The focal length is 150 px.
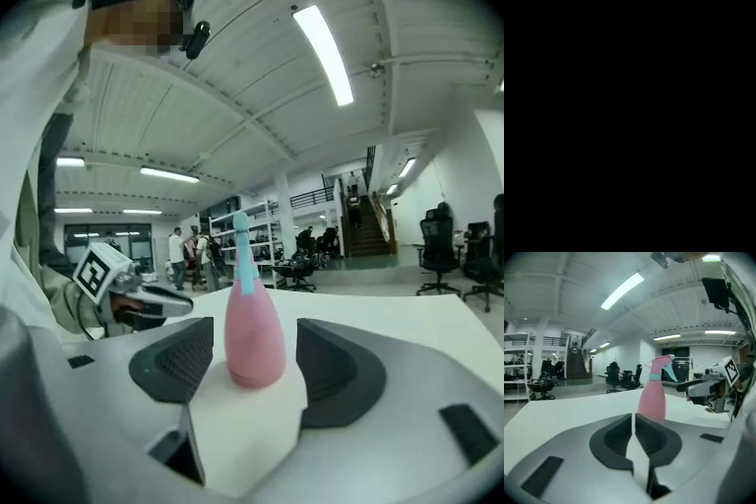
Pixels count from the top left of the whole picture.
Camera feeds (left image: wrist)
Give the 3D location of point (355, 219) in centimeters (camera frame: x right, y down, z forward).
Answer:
(316.4, -96.2, 394.0)

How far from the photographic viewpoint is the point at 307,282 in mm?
2677

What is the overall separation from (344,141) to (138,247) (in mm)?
6454

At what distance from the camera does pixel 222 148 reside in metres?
2.309

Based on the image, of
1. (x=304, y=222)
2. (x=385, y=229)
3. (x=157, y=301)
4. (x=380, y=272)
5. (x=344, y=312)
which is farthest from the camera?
(x=304, y=222)

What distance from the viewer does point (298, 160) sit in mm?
2723

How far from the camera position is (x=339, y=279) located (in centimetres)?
258.9

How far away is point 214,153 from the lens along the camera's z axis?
241.6 cm

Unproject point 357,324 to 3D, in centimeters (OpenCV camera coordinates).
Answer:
(22.7, 15.7, 26.4)

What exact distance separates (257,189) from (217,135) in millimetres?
2968

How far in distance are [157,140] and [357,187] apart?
5.795 m

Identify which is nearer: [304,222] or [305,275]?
[305,275]

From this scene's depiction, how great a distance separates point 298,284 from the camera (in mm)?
2484

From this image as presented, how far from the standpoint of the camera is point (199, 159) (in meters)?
2.428

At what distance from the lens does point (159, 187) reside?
10.482 ft

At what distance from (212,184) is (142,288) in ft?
11.905

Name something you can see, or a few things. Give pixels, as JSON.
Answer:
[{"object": "bottle", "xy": [254, 334]}]

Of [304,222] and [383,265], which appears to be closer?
[383,265]
